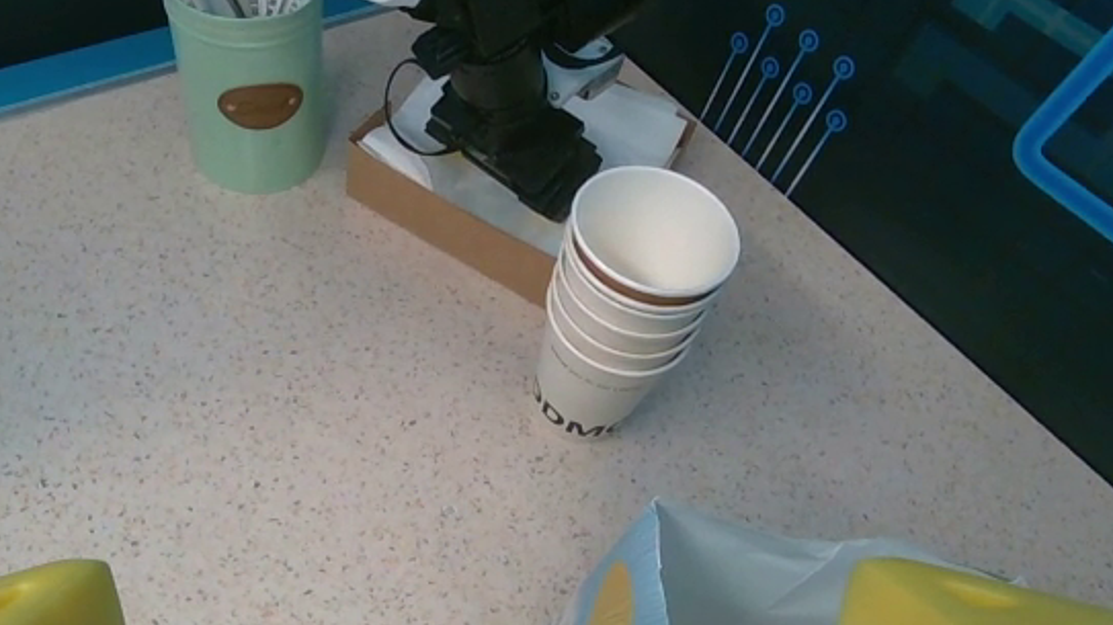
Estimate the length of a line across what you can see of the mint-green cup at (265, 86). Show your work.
Physical size ~ 9.6 cm
Endpoints: (183, 90), (320, 84)
Apparent size = sqrt((320 - 183)**2 + (90 - 84)**2) = 137 px
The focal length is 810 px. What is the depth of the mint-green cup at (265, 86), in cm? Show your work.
Depth = focal length * physical size / apparent size = 810 * 9.6 / 137 = 56.8 cm
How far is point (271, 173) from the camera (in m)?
0.613
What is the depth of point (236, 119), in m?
0.566
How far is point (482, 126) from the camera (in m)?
0.506
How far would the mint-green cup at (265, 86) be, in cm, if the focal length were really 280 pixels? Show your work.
Depth = focal length * physical size / apparent size = 280 * 9.6 / 137 = 19.6 cm
